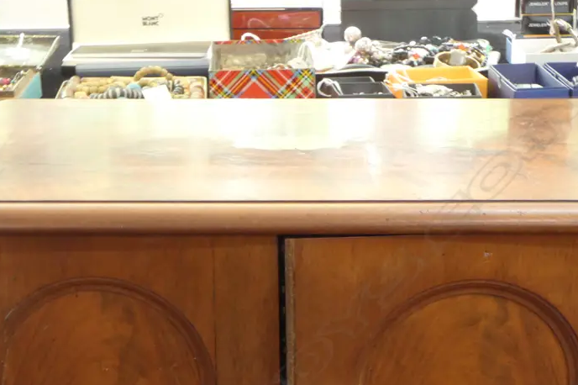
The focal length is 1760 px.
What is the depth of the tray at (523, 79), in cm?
195.6
